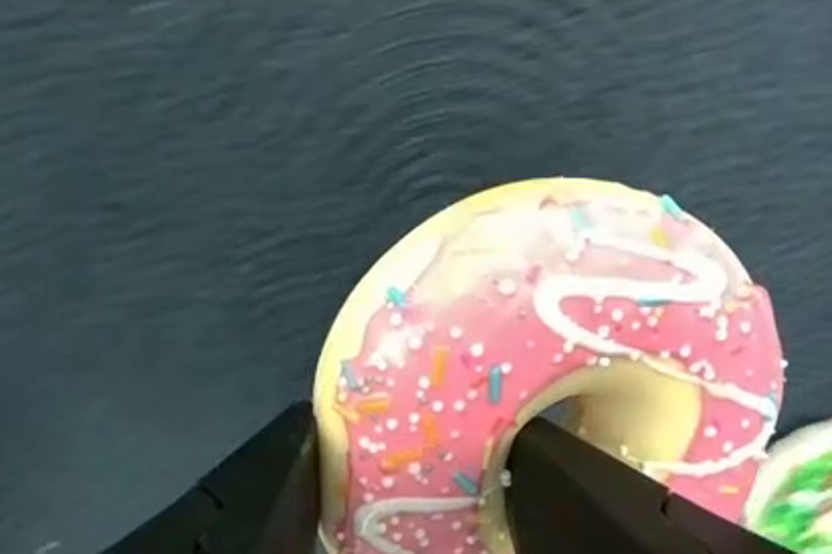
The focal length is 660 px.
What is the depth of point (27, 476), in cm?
15.7
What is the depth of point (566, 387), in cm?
9.3
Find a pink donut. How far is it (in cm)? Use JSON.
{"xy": [556, 389], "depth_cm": 9.2}
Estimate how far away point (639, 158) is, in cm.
15.4
